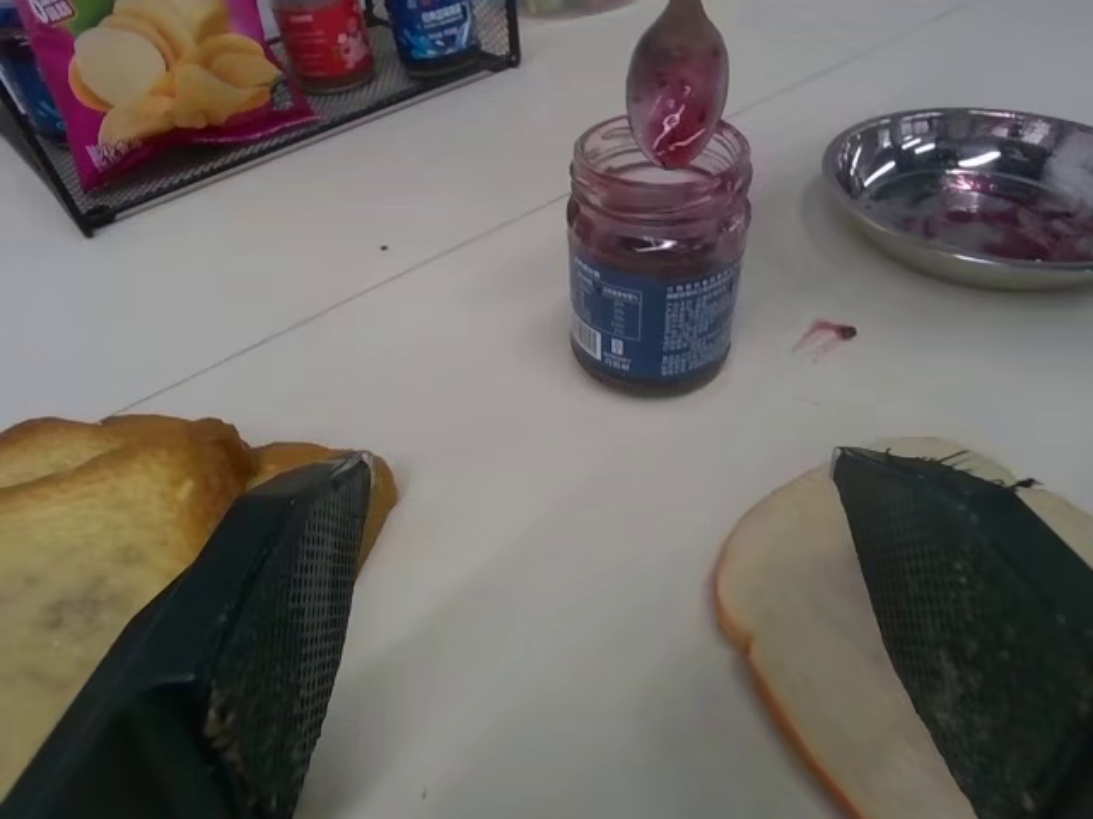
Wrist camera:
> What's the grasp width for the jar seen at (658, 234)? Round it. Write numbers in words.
Five centimetres
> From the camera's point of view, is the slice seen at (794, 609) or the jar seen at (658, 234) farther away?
The jar
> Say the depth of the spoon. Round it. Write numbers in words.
Eighteen centimetres
